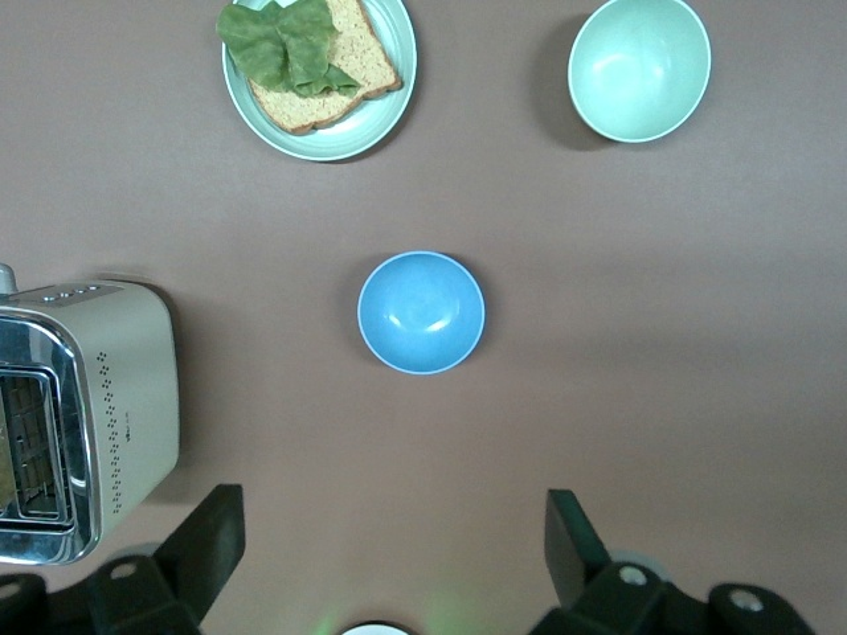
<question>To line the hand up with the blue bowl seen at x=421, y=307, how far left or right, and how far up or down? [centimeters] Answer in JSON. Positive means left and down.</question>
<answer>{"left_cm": -0.2, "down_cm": -4.3}</answer>
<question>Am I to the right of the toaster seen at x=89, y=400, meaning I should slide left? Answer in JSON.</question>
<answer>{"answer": true}</answer>
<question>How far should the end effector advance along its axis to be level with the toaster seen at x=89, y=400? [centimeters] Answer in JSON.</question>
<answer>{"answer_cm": 28.5}</answer>
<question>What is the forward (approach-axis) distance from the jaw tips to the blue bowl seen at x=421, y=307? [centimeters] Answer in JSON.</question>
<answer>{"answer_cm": 43.2}</answer>
